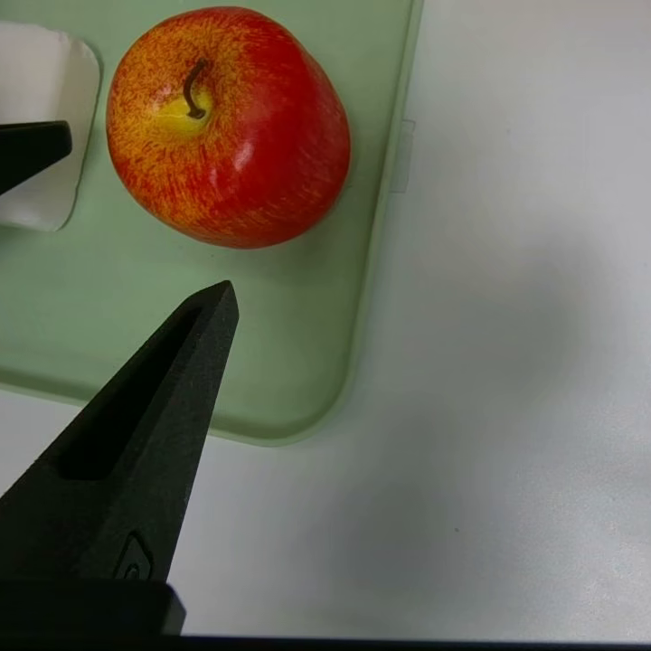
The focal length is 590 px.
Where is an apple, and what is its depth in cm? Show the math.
Position in the image: (227, 129)
Endpoints: (141, 205), (311, 58)
Size in pixels = sqrt((311 - 141)**2 + (205 - 58)**2) = 225 px
Physical size ~ 7.3 cm
Depth = focal length * physical size / size in pixels = 590 * 7.3 / 225 = 19.1 cm
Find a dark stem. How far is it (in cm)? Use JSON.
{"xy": [195, 114], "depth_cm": 19.2}
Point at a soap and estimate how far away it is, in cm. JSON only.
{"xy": [18, 70], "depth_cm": 24.7}
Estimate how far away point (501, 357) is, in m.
0.228
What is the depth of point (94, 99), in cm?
26.8
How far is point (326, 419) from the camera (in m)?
0.234
